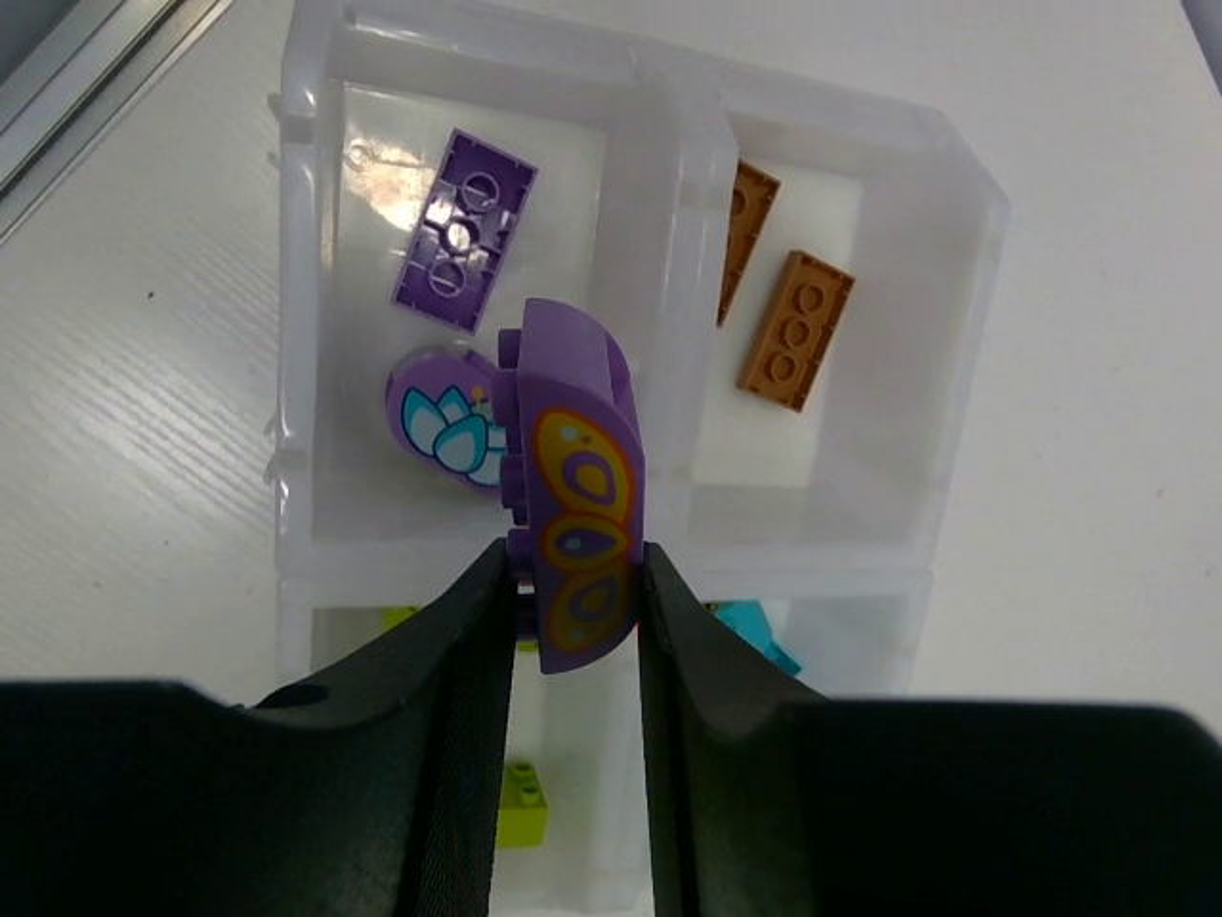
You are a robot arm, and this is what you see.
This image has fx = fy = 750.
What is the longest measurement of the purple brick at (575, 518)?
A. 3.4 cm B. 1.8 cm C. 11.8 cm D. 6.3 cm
D.

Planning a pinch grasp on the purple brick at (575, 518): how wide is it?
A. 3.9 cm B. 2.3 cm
B.

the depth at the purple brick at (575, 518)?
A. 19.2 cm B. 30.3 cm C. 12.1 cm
C.

